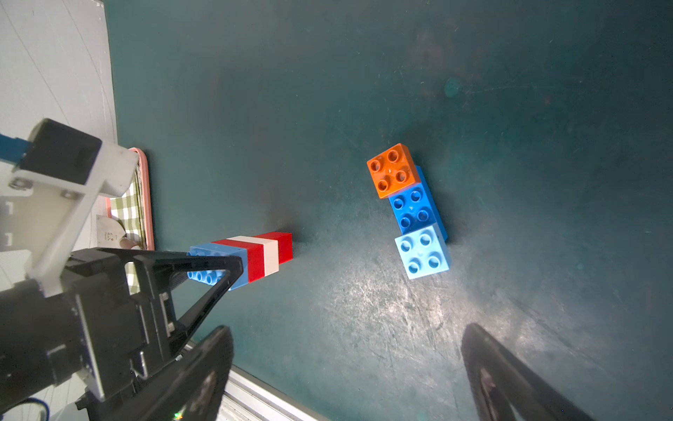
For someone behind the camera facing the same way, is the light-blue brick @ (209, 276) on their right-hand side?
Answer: no
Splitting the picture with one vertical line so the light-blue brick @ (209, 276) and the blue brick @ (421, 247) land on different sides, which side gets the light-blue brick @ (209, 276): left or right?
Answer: left
